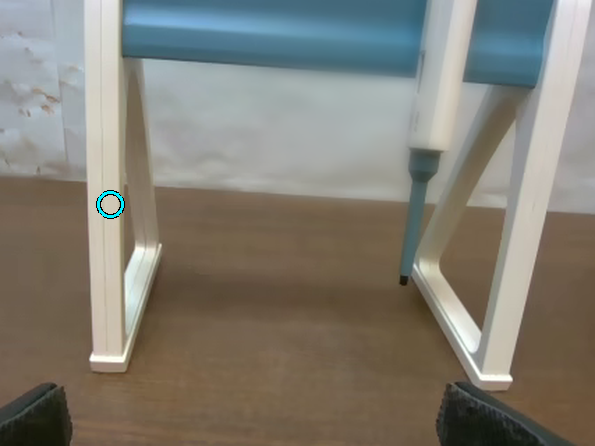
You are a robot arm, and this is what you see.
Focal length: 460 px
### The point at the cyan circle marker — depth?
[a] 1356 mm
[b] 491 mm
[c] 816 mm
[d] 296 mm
[d]

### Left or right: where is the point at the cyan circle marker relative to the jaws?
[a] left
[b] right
[a]

